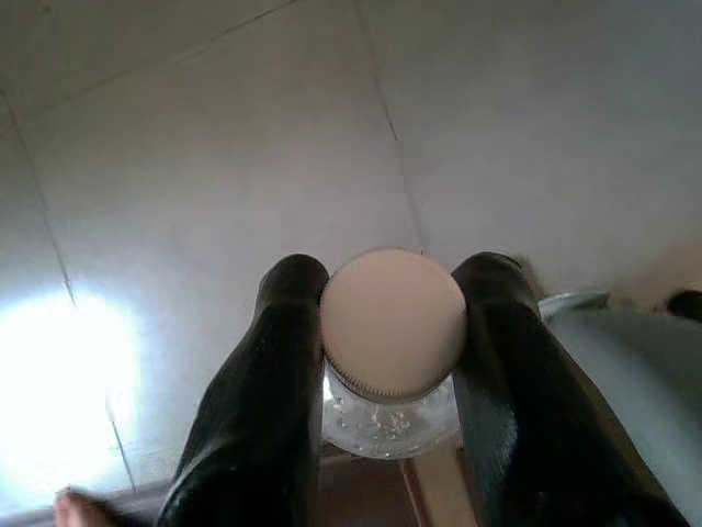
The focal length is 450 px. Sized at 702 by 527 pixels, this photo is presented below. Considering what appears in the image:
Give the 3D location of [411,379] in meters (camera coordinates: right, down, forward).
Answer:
(0.010, 0.021, 0.079)

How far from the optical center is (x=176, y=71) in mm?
693

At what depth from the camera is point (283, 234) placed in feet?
2.200

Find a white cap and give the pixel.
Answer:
(394, 322)

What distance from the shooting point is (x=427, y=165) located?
0.631 meters

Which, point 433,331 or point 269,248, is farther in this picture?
point 269,248

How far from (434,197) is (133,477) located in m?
0.690

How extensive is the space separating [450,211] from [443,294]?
1.863 ft

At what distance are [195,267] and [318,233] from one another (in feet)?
0.681

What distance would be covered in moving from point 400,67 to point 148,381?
0.632 meters

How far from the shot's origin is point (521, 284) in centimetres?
9.0

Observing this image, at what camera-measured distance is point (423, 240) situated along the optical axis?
643mm

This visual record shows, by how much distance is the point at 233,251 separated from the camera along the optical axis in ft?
2.259

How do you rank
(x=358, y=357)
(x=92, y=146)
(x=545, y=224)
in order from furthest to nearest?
(x=92, y=146)
(x=545, y=224)
(x=358, y=357)

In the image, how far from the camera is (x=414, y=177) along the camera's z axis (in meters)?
0.636

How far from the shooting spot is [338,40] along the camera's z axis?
63.0 cm

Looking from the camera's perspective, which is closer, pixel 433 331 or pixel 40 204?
pixel 433 331

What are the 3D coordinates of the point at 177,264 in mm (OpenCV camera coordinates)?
(-282, 2, 709)
